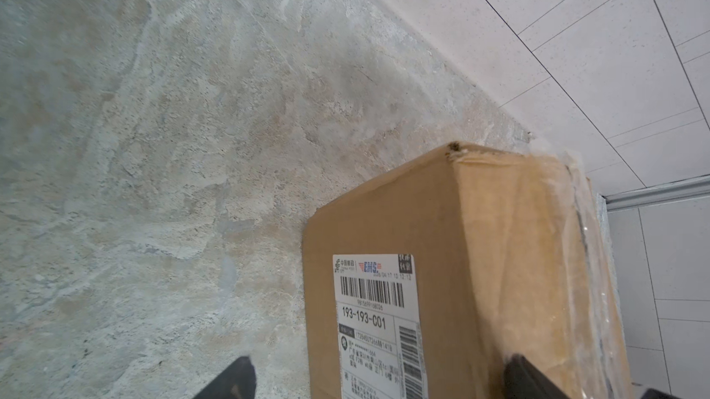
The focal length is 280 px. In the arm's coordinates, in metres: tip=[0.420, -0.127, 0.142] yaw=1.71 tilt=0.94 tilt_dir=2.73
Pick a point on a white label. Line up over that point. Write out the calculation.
White label: pixel (385, 389)
Spot straight below the gripper: (263, 336)
Gap right in the image ≈ 0.028 m
Gap up in the image ≈ -0.015 m
Image right, in the arm's axes = (cos(yaw), sin(yaw)) = (cos(1.71), sin(1.71)) = (-0.139, 0.990)
Image up, in the arm's axes = (-sin(yaw), cos(yaw)) = (-0.990, -0.139)
Move = gap right × image right + gap up × image up = 0.028 × (-0.139, 0.990) + (-0.015) × (-0.990, -0.139) = (0.011, 0.030) m
New position = tip + move = (0.420, -0.127) + (0.011, 0.030) = (0.431, -0.097) m
Length of the move = √(0.011² + 0.030²) = 0.032 m
Lined up to begin with (within 0.02 m)? 0.032 ≥ 0.02, so no
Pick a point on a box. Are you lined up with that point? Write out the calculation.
Box: pixel (455, 260)
Spot straight below the gripper: (263, 336)
Gap right in the image ≈ 0.018 m
Gap up in the image ≈ 0.034 m
Image right, in the arm's axes = (cos(yaw), sin(yaw)) = (cos(1.71), sin(1.71)) = (-0.139, 0.990)
Image up, in the arm's axes = (-sin(yaw), cos(yaw)) = (-0.990, -0.139)
Move = gap right × image right + gap up × image up = 0.018 × (-0.139, 0.990) + 0.034 × (-0.990, -0.139) = (-0.036, 0.013) m
New position = tip + move = (0.420, -0.127) + (-0.036, 0.013) = (0.384, -0.114) m
Length of the move = √((-0.036)² + 0.013²) = 0.038 m
Lined up (within 0.02 m)? 0.038 ≥ 0.02, so no
